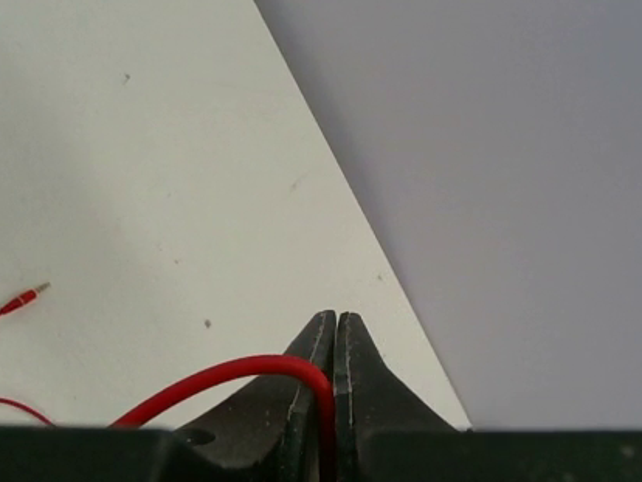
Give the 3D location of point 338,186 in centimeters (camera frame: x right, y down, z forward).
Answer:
(1.9, -5.5, 62.1)

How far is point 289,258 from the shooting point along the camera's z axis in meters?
0.56

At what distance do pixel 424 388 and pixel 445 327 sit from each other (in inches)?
2.70

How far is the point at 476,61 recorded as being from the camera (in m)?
0.49

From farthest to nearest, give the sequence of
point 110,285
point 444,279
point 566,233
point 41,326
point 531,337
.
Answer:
point 444,279, point 531,337, point 566,233, point 110,285, point 41,326

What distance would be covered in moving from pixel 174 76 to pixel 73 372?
0.26 metres

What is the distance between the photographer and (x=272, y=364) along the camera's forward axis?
0.11 metres

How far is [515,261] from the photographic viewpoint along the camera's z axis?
1.818 ft

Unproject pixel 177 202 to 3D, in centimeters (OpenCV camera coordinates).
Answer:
(-11.6, -3.1, 50.4)

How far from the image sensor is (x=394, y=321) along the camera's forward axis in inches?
24.85

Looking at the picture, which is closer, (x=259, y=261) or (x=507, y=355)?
(x=259, y=261)

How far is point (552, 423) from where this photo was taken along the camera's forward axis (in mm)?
613

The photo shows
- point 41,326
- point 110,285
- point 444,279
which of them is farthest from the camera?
point 444,279

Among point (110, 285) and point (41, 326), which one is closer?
point (41, 326)

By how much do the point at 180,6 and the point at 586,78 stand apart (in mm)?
347

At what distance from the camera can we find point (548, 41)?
1.473 feet

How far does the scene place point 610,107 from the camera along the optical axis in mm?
441

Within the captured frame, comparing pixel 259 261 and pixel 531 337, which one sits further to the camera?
pixel 531 337

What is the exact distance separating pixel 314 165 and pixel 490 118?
182 millimetres

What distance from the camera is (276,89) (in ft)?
1.96

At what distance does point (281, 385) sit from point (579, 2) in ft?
1.39

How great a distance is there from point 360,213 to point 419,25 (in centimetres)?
20.0

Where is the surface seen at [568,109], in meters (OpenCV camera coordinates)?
(0.192, -0.102, 0.462)
